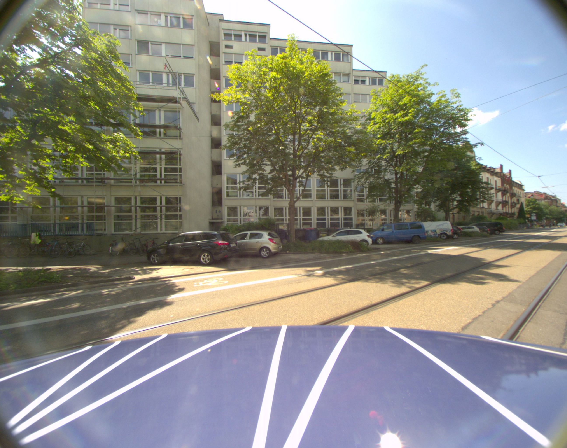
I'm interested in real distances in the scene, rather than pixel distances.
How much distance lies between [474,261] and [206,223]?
20.8 metres

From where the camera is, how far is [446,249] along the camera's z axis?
13517mm

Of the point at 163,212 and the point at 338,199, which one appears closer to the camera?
the point at 163,212

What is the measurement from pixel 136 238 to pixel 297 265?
12255mm

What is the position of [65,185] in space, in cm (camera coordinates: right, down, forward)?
(-1616, -299, 1470)

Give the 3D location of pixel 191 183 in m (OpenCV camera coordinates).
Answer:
(-7.83, -3.58, 16.77)

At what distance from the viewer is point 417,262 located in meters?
8.88

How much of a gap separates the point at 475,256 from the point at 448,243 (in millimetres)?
9681

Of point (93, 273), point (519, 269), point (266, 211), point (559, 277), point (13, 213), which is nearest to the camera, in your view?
point (559, 277)

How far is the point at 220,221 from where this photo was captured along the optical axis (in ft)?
72.7

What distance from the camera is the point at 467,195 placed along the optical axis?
25.0 metres

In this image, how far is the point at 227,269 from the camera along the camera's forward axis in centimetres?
844

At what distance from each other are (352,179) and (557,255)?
60.5 feet

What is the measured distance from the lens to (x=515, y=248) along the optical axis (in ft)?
44.7

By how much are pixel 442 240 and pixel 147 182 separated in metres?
26.6

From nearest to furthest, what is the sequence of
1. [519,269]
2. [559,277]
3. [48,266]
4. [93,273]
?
[559,277] → [519,269] → [93,273] → [48,266]

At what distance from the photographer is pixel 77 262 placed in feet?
35.5

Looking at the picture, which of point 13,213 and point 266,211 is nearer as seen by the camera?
point 13,213

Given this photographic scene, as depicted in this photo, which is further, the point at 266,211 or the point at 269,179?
the point at 266,211

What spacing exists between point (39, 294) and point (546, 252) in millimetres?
22004

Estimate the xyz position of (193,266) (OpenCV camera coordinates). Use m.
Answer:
(-4.19, 1.88, 9.20)

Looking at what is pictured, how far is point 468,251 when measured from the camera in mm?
12232

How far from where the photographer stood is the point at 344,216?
26.1m
